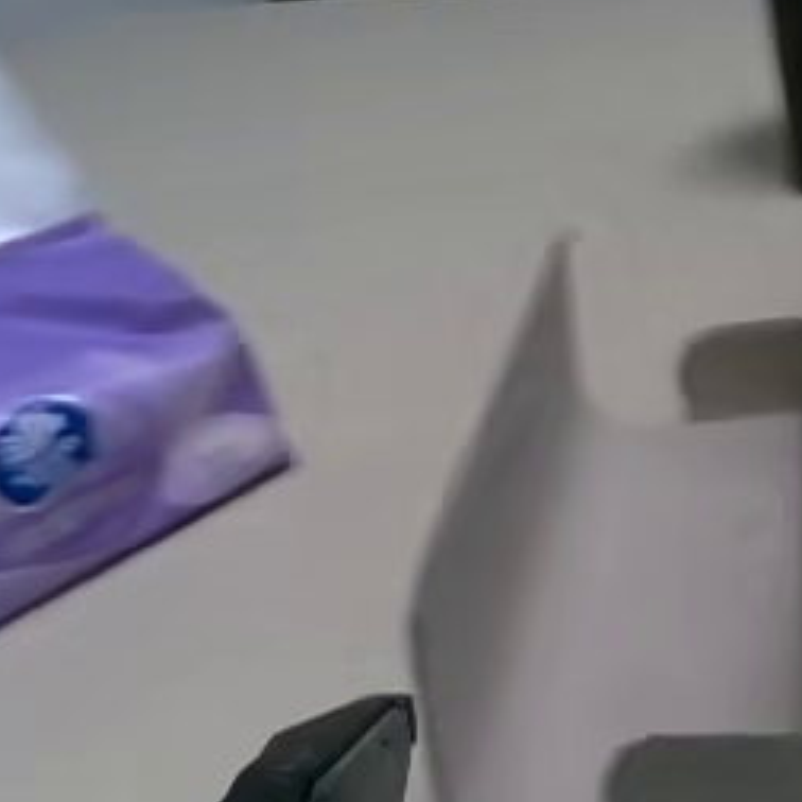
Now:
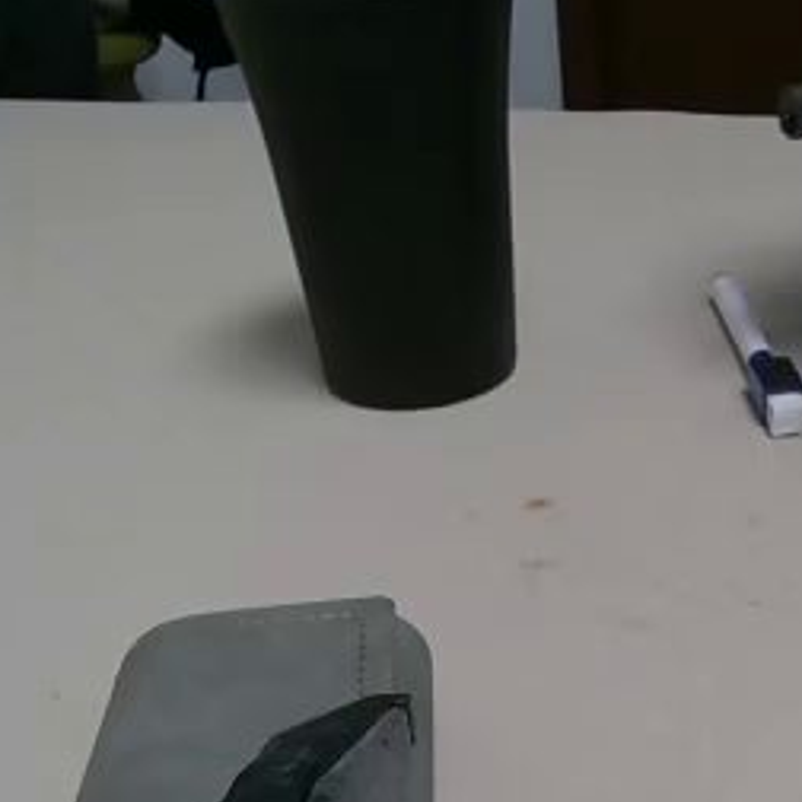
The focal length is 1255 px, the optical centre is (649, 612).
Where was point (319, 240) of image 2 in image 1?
[797, 52]
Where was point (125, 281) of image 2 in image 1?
[607, 119]
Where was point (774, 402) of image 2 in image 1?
out of view
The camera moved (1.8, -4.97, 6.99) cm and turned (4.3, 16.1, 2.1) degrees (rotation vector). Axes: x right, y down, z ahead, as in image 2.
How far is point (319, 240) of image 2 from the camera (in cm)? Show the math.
In image 1: (797, 52)
Lens distortion: small
Without the rotation = (797, 52) rotated by (-4.3, -16.1, -2.1) degrees = (424, 159)
Parallax in x = 424 - 319 = 105 px
Pixels from centre = 424 - 649 = -225 px
Depth = (focal length * move right - pixels from centre * move ahead) / parallax = (1255 * 1.8 - (-225) * 6.99) / 105 = (2259 - (-1572.75)) / 105 = 3831.75 / 105 = 36.5 cm
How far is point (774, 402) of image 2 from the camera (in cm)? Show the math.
In image 1: out of view, so can't triangulate
Depth ~ 34.6 cm
